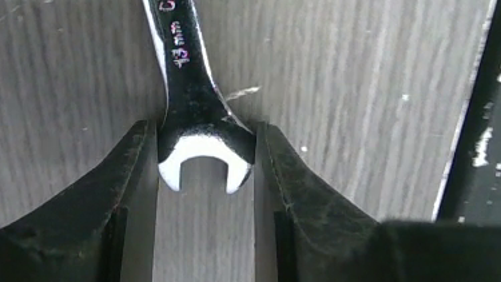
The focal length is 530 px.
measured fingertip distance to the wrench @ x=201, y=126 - 0.5 centimetres.
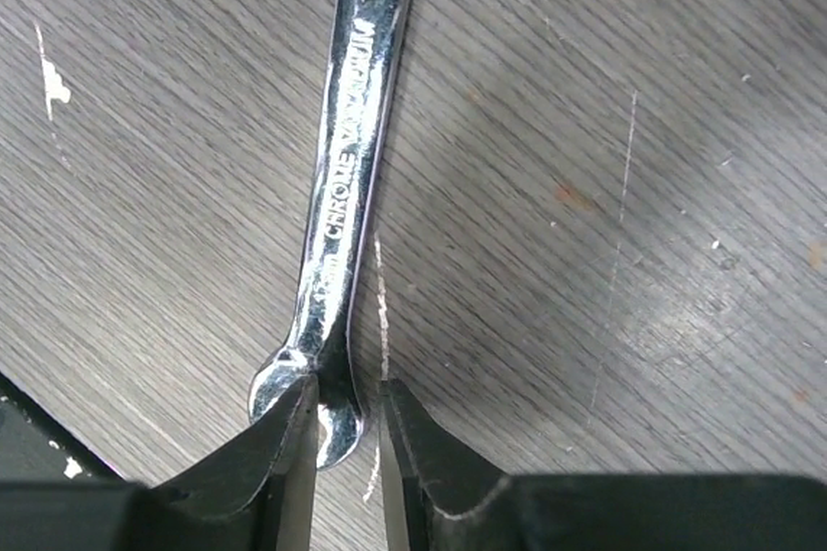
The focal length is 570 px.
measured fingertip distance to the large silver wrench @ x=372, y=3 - 9.0 centimetres.
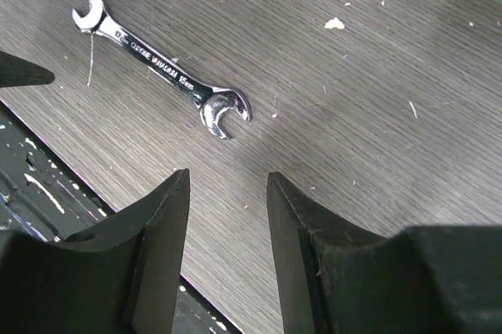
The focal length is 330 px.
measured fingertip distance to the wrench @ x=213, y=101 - 7.6 centimetres.
